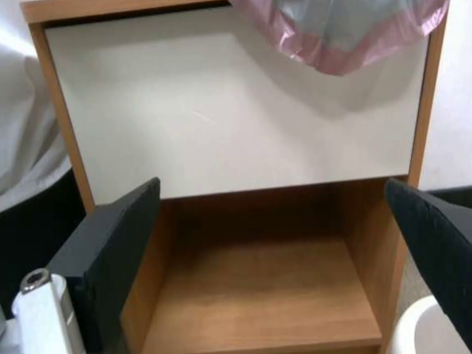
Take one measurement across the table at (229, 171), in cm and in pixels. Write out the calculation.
Real size ≈ 38.1 cm
Edges: (76, 176), (420, 167)
Size in pixels = sqrt((420 - 76)^2 + (176 - 167)^2) = 344 px
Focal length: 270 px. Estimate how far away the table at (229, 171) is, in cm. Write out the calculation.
Depth = focal length * real size / size in pixels = 270 * 38.1 / 344 = 29.9 cm
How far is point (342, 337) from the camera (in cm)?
41.3
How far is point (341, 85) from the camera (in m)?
0.27
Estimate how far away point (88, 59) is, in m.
0.26
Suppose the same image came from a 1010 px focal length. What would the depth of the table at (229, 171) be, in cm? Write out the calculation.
Depth = focal length * real size / size in pixels = 1010 * 38.1 / 344 = 111.9 cm
